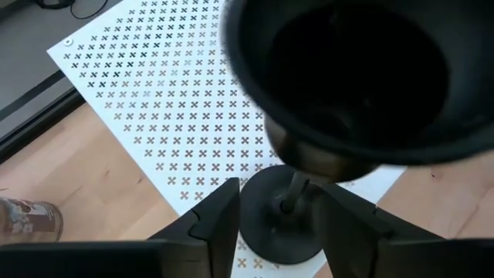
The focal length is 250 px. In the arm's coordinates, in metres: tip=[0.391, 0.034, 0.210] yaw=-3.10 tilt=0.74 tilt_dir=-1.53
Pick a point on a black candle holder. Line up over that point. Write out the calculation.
Black candle holder: pixel (282, 216)
Going straight down, the gripper lands at: (264, 206)
Error right in the picture: about 0.012 m
Error up in the picture: about -0.007 m
Picture right, in the arm's axes = (cos(yaw), sin(yaw)) = (cos(-3.10), sin(-3.10)) = (-0.999, -0.042)
Picture up, in the arm's axes = (-sin(yaw), cos(yaw)) = (0.042, -0.999)
Move = error right * picture right + error up * picture up = 0.012 * (-0.999, -0.042) + (-0.007) * (0.042, -0.999) = (-0.012, 0.006) m
Target = tip + move = (0.391, 0.034) + (-0.012, 0.006) = (0.379, 0.040) m
Distance to move = sqrt((-0.012)^2 + 0.006^2) = 0.013 m
Lined up to begin with (within 0.02 m)? 0.013 < 0.02, so yes
